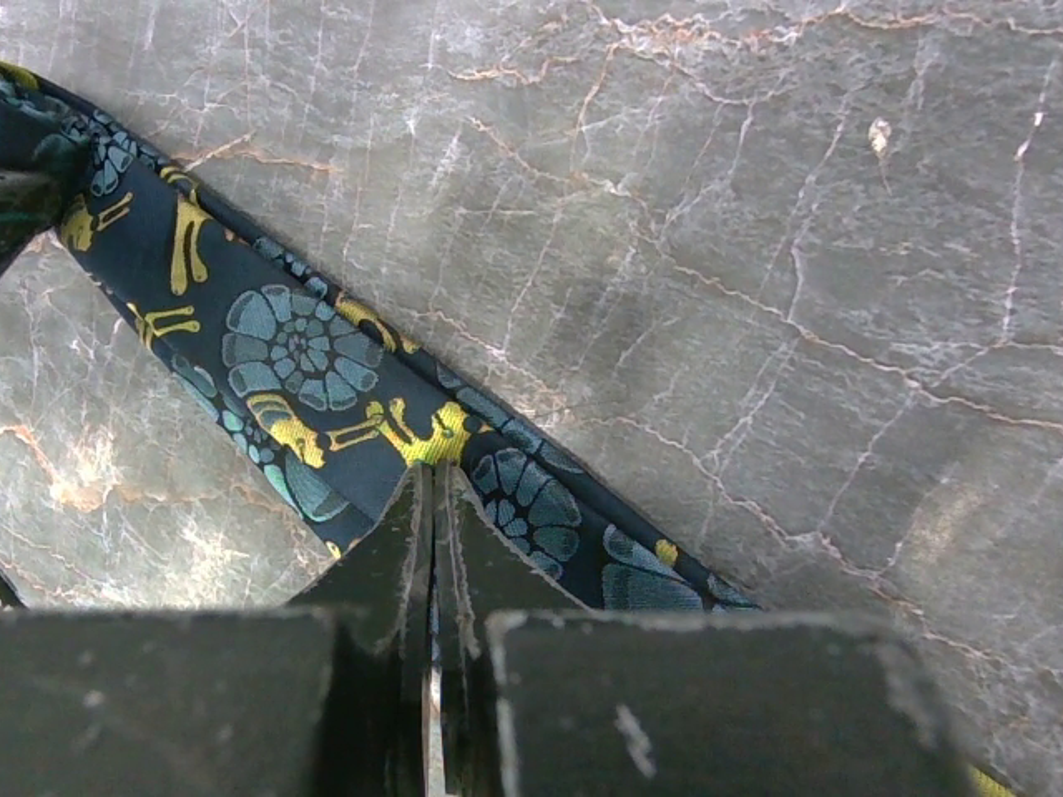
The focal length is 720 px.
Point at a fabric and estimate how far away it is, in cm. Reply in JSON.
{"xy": [336, 402], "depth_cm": 16.0}
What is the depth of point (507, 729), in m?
0.032
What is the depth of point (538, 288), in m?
0.147
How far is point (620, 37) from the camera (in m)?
0.138
